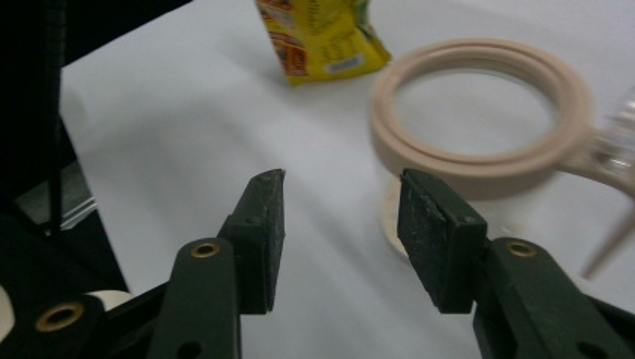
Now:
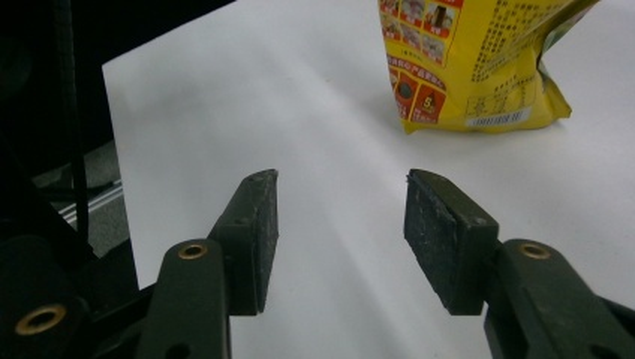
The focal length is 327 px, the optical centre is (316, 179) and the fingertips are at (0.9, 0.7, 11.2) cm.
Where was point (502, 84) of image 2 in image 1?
[334, 37]
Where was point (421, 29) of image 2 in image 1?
[277, 7]
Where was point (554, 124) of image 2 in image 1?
[385, 66]
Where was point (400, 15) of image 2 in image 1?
[266, 1]
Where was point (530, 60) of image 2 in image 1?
[348, 20]
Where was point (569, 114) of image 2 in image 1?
[392, 58]
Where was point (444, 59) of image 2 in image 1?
[294, 24]
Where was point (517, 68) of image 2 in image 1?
[340, 26]
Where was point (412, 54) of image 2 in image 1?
[279, 27]
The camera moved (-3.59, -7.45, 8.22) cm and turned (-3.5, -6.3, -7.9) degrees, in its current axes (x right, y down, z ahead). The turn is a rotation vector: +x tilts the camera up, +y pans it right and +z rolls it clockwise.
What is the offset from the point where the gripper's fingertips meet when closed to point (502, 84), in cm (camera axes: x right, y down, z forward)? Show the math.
Same point in image 1: (334, 37)
Lens distortion: small
With the camera's turn undone = (334, 37) rotated by (3.5, 6.3, 7.9) degrees = (393, 17)
Shift in x = 393 − 502 = -109 px
Pixels from centre = 393 − 316 = 77 px
Depth = (focal length × move right − pixels from centre × move ahead) ÷ shift = (327 × (-3.59) − 77 × 8.22) ÷ (-109) = (-1173.93 − 632.94) ÷ (-109) = -1806.87 ÷ (-109) = 16.6 cm
Right of the camera = (x − centre x) × depth ÷ focal length = (502 − 316) × 16.6 ÷ 327 = 9.4 cm
Down from the camera = (y − centre y) × depth ÷ focal length = (84 − 179) × 16.6 ÷ 327 = -4.8 cm
Offset = (right, down, depth) − fingertips = (9.4, -4.8, 16.6) − (0.9, 0.7, 11.2) = (8.5, -5.5, 5.4) cm
If I closed now, would that point be between the fingertips? no
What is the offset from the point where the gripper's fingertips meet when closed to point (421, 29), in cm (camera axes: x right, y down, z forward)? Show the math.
Same point in image 1: (277, 7)
Lens distortion: small
With the camera's turn undone = (277, 7) rotated by (3.5, 6.3, 7.9) degrees = (338, -20)
Shift in x = 338 − 421 = -83 px
Pixels from centre = 338 − 316 = 22 px
Depth = (focal length × move right − pixels from centre × move ahead) ÷ shift = (327 × (-3.59) − 22 × 8.22) ÷ (-83) = (-1173.93 − 180.84) ÷ (-83) = -1354.77 ÷ (-83) = 16.3 cm
Right of the camera = (x − centre x) × depth ÷ focal length = (421 − 316) × 16.3 ÷ 327 = 5.2 cm
Down from the camera = (y − centre y) × depth ÷ focal length = (29 − 179) × 16.3 ÷ 327 = -7.5 cm
Offset = (right, down, depth) − fingertips = (5.2, -7.5, 16.3) − (0.9, 0.7, 11.2) = (4.3, -8.2, 5.1) cm
If I closed now, would that point be between the fingertips? no
